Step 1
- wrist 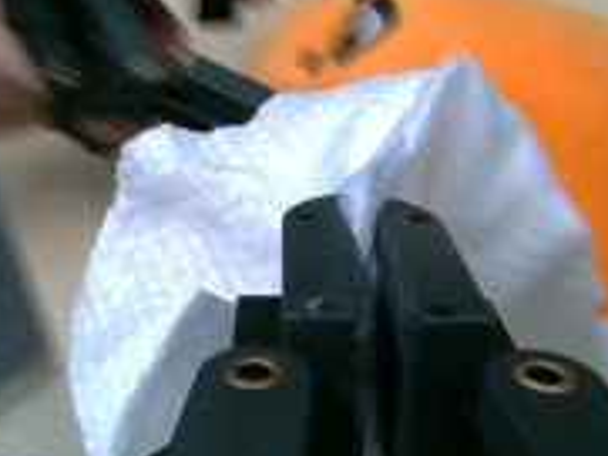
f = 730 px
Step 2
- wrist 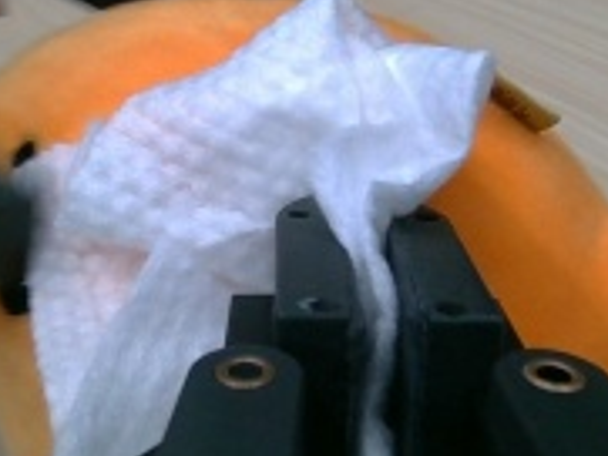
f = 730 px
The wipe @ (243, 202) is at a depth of 10.4 centimeters.
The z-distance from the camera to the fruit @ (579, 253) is 12.3 centimeters.
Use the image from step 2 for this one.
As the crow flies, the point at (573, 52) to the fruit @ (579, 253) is 22.5 centimeters.
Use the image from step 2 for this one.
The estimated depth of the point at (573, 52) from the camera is 32.0 centimeters.
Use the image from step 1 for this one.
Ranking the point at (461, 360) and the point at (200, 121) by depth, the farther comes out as the point at (200, 121).
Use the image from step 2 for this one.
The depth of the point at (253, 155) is 10.3 centimeters.
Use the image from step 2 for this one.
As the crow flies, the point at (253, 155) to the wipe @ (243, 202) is 0.7 centimeters.
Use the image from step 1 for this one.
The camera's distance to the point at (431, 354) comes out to 7.6 centimeters.
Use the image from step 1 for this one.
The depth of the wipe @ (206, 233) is 11.8 centimeters.
